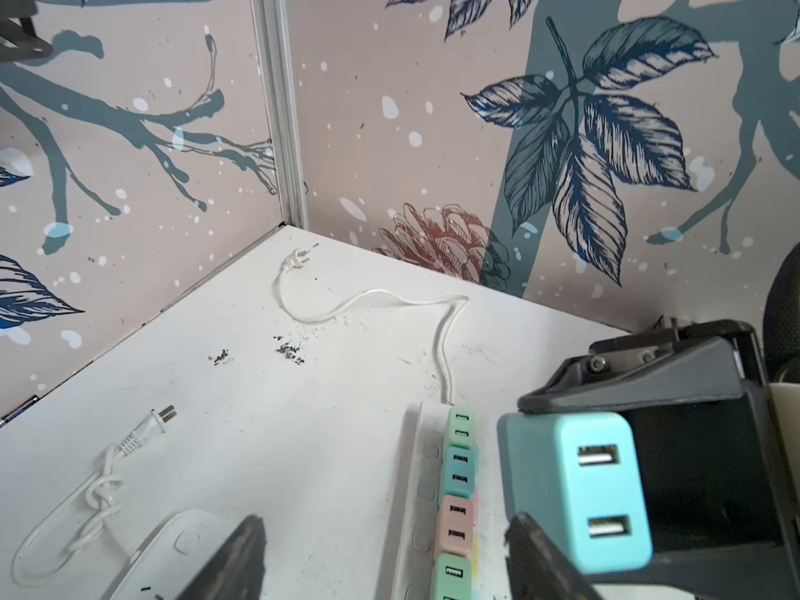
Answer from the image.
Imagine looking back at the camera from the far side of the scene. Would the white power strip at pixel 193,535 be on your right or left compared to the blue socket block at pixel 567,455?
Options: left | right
right
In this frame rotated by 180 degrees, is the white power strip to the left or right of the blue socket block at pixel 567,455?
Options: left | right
right
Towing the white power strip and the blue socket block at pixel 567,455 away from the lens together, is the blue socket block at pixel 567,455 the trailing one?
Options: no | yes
yes
